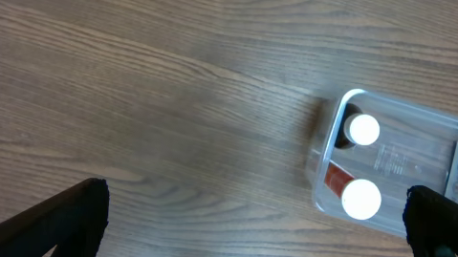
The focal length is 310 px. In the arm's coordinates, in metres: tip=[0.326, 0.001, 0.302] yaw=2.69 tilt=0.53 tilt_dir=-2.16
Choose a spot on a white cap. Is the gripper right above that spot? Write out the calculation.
White cap: at (361, 196)
Where the gripper would land: (235, 128)
Error right in the image ≈ 0.105 m
Error up in the image ≈ -0.048 m
Image right, in the arm's axes = (cos(yaw), sin(yaw)) = (cos(2.69), sin(2.69)) = (-0.900, 0.436)
Image up, in the arm's axes = (-sin(yaw), cos(yaw)) = (-0.436, -0.900)
Move = error right · image right + error up · image up = 0.105 · (-0.900, 0.436) + (-0.048) · (-0.436, -0.900) = (-0.074, 0.089) m
Goal = tip + move = (0.326, 0.001) + (-0.074, 0.089) = (0.252, 0.090) m
Length of the move = √((-0.074)² + 0.089²) = 0.116 m
Lined up (within 0.02 m)? 0.116 ≥ 0.02, so no
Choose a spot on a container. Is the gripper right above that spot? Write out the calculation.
Container: at (408, 159)
Where the gripper would land: (235, 128)
Error right in the image ≈ 0.232 m
Error up in the image ≈ -0.040 m
Image right, in the arm's axes = (cos(yaw), sin(yaw)) = (cos(2.69), sin(2.69)) = (-0.900, 0.436)
Image up, in the arm's axes = (-sin(yaw), cos(yaw)) = (-0.436, -0.900)
Move = error right · image right + error up · image up = 0.232 · (-0.900, 0.436) + (-0.040) · (-0.436, -0.900) = (-0.191, 0.137) m
Goal = tip + move = (0.326, 0.001) + (-0.191, 0.137) = (0.135, 0.138) m
Length of the move = √((-0.191)² + 0.137²) = 0.235 m
Lined up (within 0.02 m)? 0.235 ≥ 0.02, so no
